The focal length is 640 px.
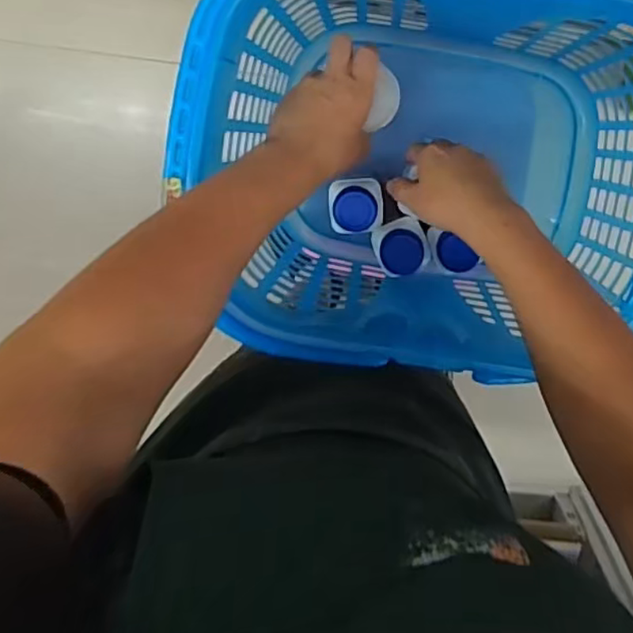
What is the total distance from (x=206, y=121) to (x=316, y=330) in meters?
0.18

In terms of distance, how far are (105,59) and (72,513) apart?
133.6 centimetres

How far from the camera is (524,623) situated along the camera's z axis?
9.76 inches

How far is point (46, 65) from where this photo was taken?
1343 mm

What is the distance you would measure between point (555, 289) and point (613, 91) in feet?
1.05

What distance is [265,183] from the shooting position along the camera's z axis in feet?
1.42

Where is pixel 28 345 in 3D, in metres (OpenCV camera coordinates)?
(-0.121, 0.006, 0.313)

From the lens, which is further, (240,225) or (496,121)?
(496,121)

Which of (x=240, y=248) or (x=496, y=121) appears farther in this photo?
(x=496, y=121)

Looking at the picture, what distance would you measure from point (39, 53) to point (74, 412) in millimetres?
1263

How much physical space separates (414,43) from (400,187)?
191mm

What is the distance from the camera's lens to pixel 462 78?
0.66 meters

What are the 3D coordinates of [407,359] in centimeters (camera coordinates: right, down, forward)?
(7.2, 2.6, 49.5)

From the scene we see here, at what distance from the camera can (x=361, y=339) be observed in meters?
0.52

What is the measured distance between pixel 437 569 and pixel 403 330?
28.1 cm

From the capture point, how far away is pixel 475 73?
65.4 cm

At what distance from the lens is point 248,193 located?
420 mm

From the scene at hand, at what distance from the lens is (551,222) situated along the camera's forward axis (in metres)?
0.69

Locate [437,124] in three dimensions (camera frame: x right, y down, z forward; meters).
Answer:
(0.139, -0.225, 0.694)

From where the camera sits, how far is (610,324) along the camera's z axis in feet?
1.29
